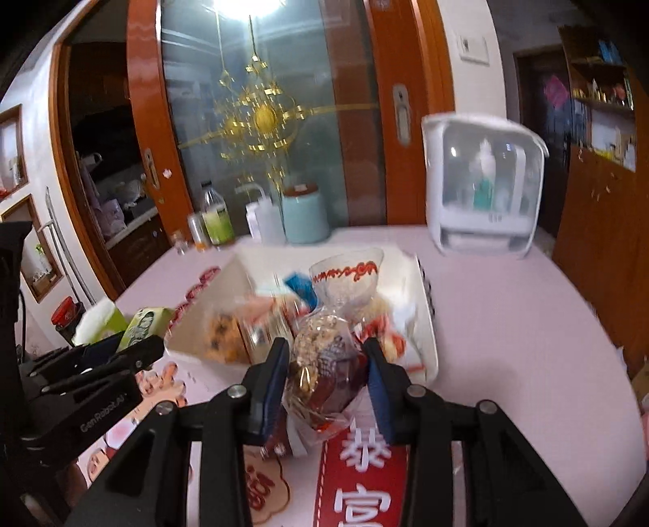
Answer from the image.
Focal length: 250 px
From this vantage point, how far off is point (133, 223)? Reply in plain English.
About 119.0cm from the camera.

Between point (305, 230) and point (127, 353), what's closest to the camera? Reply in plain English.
Closer: point (127, 353)

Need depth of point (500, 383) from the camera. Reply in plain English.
It's about 24.1cm away.

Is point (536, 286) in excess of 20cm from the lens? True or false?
True.

